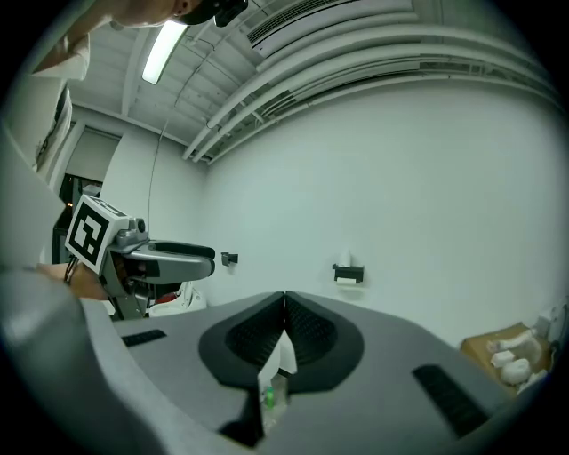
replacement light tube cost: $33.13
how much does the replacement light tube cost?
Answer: the replacement light tube costs $33.13.
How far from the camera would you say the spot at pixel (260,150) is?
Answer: 135.3 cm
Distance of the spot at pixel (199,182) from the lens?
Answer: 201.7 cm
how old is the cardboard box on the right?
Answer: i can't tell its age from a photo.
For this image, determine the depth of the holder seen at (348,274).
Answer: 65.7 cm
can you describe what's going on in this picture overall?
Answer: it's a wide fisheye view of a room with plain pale walls and pipes running along the ceiling. dark gripper jaws are at the bottom centre, and on the left there's another grey device with a black and white square marker on it. a cardboard box with some white things in it sits at the lower right.
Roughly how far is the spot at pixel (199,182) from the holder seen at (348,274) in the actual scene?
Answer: 246.2 cm
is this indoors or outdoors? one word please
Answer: indoors
